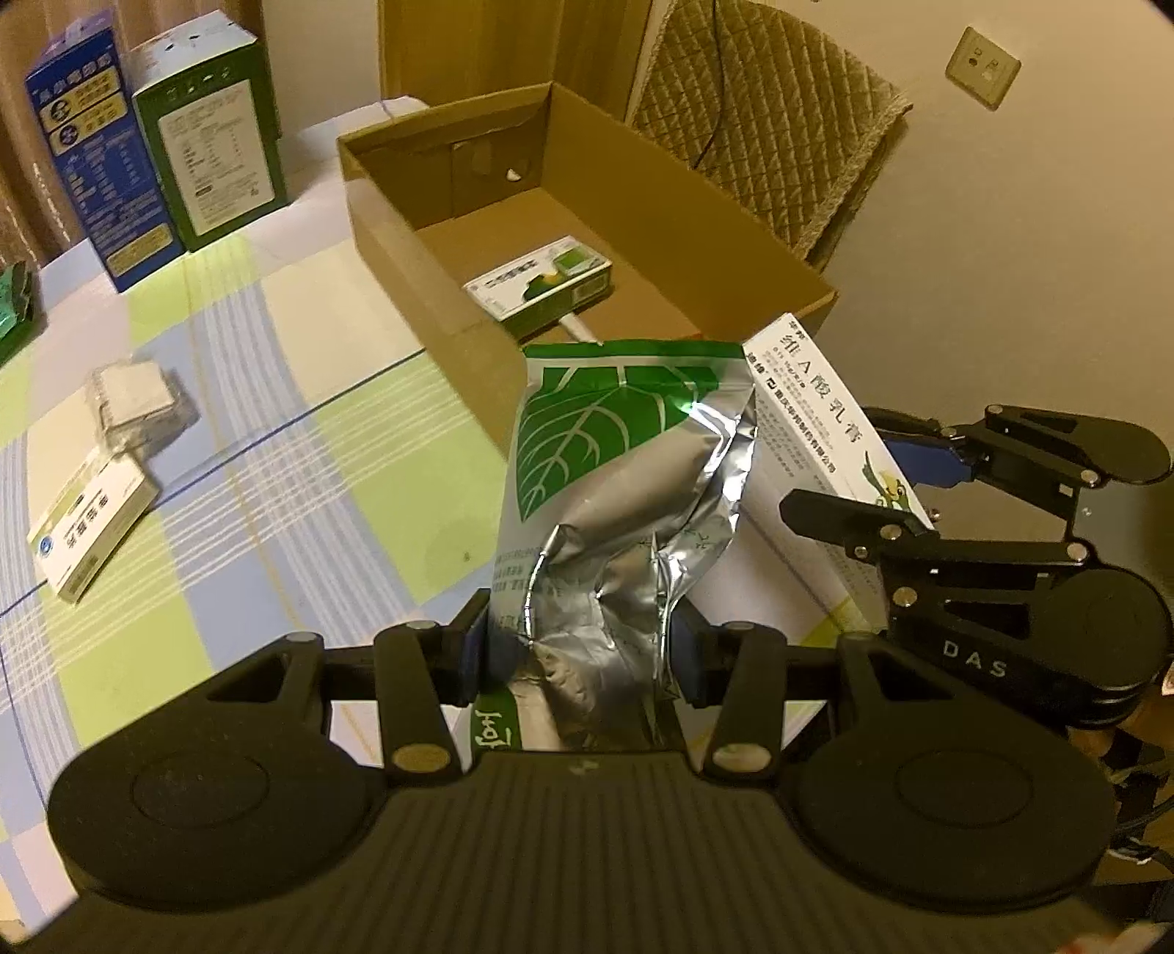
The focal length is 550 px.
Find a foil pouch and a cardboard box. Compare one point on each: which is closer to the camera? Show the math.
Foil pouch: at (633, 439), depth ~ 13.3 cm
Cardboard box: at (202, 84), depth ~ 29.9 cm
Depths: 13.3 < 29.9
Closer: foil pouch
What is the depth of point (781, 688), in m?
0.08
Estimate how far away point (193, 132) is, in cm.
33.1
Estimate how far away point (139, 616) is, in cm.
27.8
